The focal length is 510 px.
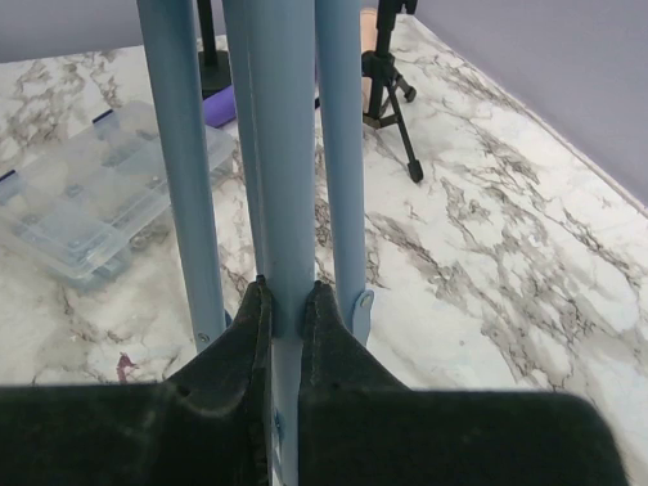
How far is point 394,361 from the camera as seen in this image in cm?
37.5

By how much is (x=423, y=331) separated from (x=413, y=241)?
3.81 inches

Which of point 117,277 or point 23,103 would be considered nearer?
point 117,277

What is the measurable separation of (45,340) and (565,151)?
0.548m

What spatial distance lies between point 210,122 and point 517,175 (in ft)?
1.104

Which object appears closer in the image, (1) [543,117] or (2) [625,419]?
(2) [625,419]

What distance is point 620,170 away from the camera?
1.755 ft

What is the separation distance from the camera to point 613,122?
52.7 cm

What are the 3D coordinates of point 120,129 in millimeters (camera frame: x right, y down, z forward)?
(-208, -116, 507)

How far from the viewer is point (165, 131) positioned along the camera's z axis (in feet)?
0.456

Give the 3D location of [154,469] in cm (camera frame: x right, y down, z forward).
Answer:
(-1.5, 2.0, 4.5)

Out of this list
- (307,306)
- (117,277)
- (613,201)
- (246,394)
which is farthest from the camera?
(613,201)

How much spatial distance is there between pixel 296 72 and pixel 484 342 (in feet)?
1.092

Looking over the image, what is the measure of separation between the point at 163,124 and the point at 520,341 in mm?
338

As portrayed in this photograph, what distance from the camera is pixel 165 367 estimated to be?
1.195ft

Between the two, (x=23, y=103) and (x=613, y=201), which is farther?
(x=23, y=103)

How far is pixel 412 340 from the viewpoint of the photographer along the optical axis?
1.274ft

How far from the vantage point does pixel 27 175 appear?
442 mm

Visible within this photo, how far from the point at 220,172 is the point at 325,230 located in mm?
126

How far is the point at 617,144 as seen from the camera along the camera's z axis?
531 millimetres

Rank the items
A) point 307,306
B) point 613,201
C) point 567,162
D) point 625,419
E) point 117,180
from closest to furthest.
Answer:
1. point 307,306
2. point 625,419
3. point 117,180
4. point 613,201
5. point 567,162

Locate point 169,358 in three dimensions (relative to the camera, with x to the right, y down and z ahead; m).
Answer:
(-0.113, 0.084, 0.369)

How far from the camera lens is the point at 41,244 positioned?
382 millimetres
